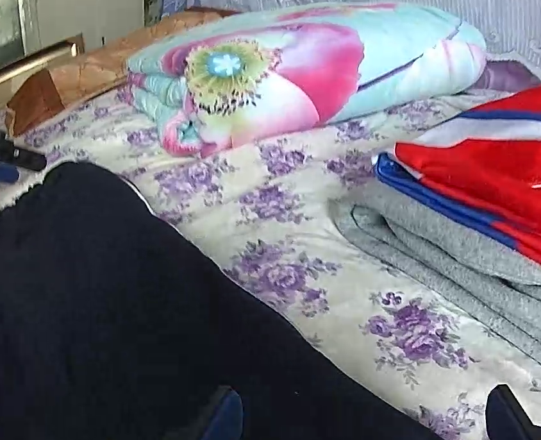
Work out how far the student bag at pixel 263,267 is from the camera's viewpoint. I can't find the student bag in this picture.
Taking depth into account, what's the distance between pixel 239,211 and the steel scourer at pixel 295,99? The camera can't see the steel scourer from here.
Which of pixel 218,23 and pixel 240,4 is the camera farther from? Pixel 240,4, it's more distant.
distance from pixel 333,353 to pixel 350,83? Approximately 30.3 cm.
